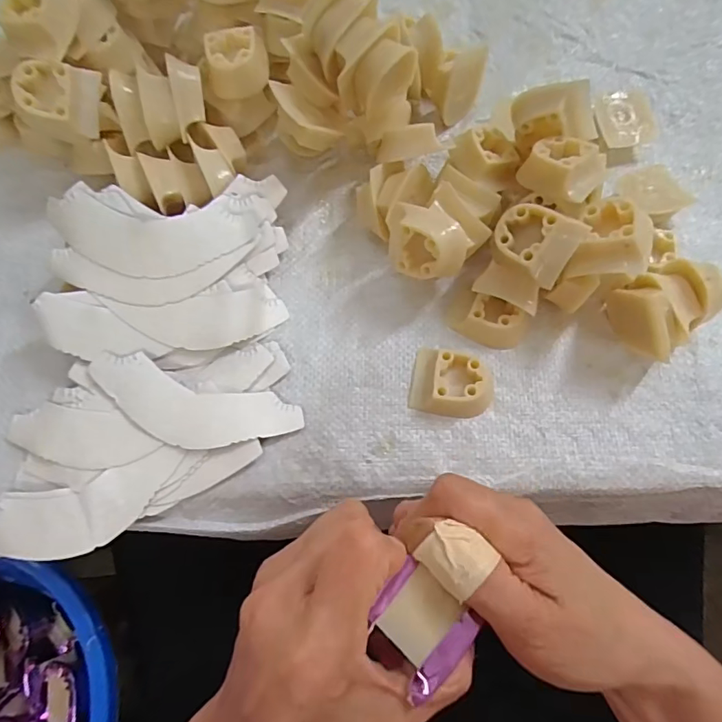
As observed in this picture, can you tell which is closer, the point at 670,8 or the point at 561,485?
the point at 561,485

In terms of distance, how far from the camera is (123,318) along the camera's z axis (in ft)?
0.885

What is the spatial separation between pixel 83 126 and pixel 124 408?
0.556 ft

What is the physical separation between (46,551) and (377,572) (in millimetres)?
195

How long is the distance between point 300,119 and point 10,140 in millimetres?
220

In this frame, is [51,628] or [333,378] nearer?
[333,378]

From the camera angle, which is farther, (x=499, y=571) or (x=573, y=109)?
(x=573, y=109)

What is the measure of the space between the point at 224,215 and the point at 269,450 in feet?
0.451

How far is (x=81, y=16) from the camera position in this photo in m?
0.281

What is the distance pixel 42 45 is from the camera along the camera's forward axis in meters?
0.272

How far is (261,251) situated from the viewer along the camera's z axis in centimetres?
29.2

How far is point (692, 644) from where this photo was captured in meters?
0.199

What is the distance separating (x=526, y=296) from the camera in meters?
0.276

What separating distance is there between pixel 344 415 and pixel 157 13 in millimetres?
296

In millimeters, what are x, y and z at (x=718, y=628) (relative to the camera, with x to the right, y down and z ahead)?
(647, 484, 867)

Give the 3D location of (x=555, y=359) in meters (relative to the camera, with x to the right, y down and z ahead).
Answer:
(0.118, -0.001, 0.290)

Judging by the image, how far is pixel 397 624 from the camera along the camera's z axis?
0.177m

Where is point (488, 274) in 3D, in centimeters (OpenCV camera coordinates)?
(7.4, -5.0, 28.0)

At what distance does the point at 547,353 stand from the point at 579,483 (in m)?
0.077

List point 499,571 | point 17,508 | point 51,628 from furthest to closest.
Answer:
point 51,628 → point 17,508 → point 499,571

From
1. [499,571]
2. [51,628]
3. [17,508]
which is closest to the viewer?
[499,571]

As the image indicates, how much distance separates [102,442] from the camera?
10.23 inches

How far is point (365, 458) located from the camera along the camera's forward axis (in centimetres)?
27.0
